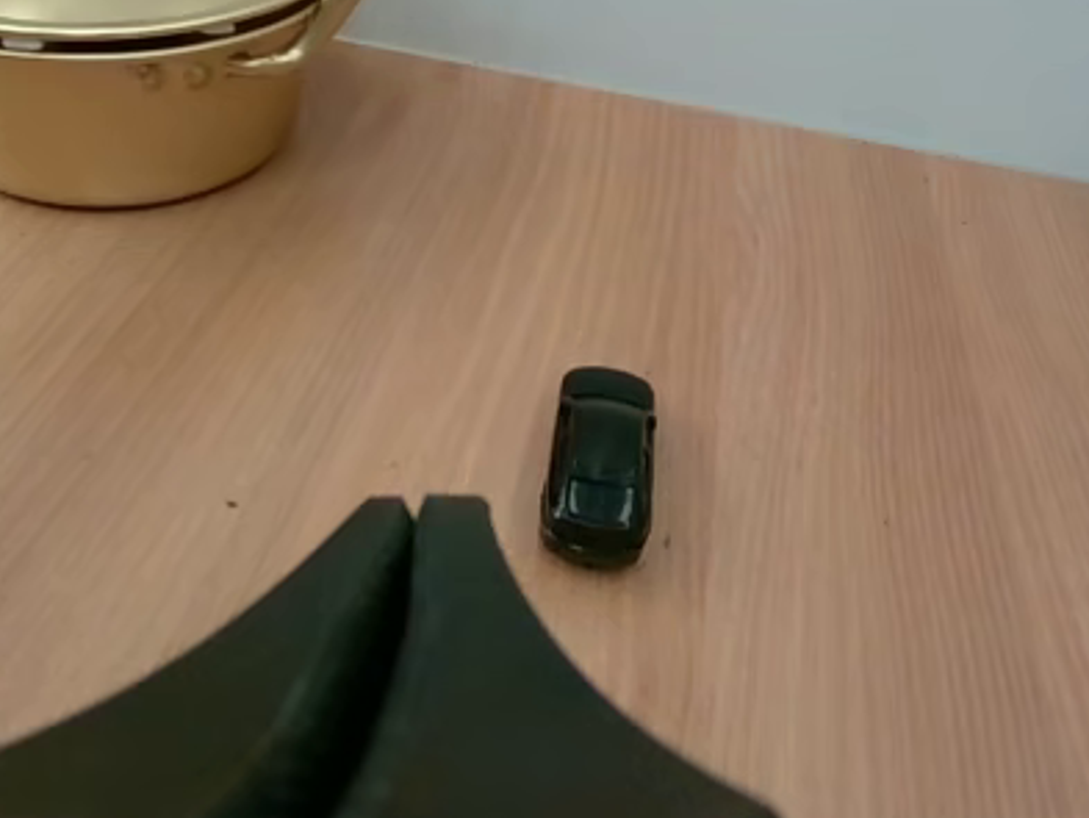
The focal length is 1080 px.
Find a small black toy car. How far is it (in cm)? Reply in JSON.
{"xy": [602, 458], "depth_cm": 27.6}
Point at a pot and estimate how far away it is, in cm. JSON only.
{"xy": [95, 59], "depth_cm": 31.7}
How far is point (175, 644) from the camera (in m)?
0.239
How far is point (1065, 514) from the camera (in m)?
0.307
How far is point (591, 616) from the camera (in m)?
0.259
